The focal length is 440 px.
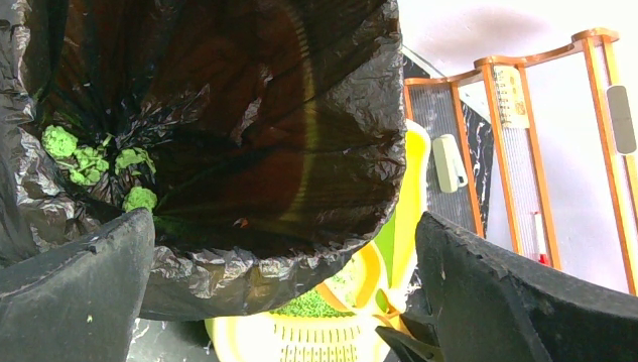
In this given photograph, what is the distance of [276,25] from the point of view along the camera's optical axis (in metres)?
0.385

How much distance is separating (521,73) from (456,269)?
772 mm

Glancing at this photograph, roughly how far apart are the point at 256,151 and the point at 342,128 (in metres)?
0.102

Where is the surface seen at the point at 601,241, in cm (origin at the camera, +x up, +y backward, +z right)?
(-11.0, -82.9, 51.4)

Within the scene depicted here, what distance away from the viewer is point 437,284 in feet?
0.424

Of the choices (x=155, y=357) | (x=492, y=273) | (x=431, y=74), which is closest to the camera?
(x=492, y=273)

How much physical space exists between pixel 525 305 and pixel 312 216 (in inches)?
10.00

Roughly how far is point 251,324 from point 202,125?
0.719 ft

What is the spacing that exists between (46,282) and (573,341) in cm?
9.2

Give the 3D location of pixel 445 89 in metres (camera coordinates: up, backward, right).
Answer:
(0.185, -0.887, 0.254)

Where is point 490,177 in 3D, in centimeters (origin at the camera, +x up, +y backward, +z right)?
(0.8, -98.9, 37.7)

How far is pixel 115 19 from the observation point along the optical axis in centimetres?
34.3

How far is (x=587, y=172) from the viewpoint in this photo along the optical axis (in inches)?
34.68

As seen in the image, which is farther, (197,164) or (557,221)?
(557,221)

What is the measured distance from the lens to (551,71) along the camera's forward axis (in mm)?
798

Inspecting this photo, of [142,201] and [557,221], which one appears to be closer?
[142,201]

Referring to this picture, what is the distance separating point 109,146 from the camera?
0.438 metres

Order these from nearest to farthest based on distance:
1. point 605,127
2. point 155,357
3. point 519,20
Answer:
point 155,357, point 605,127, point 519,20

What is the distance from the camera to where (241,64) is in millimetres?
434

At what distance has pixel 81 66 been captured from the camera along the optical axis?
0.345 m

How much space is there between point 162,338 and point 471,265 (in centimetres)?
46.1

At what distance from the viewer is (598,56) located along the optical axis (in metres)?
0.678

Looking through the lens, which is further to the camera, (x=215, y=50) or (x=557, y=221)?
(x=557, y=221)
